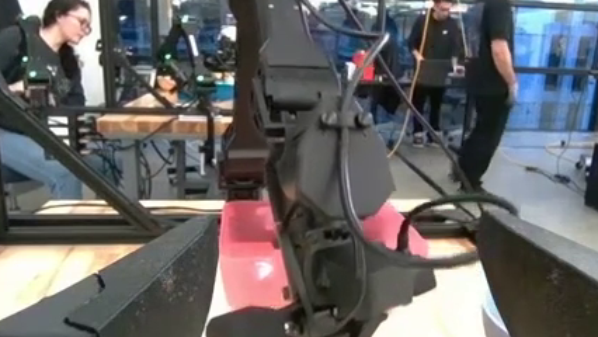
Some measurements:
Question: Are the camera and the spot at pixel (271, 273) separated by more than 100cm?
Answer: no

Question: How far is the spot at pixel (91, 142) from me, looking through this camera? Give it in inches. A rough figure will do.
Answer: Roughly 71in.

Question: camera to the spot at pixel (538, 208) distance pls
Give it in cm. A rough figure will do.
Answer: I'd say 333cm.

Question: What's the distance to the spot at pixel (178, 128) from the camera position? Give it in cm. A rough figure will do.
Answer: About 168cm from the camera.

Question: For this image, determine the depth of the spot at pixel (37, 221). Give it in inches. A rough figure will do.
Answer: 28in, roughly.

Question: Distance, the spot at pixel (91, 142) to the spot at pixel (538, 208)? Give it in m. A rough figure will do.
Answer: About 3.03m apart.

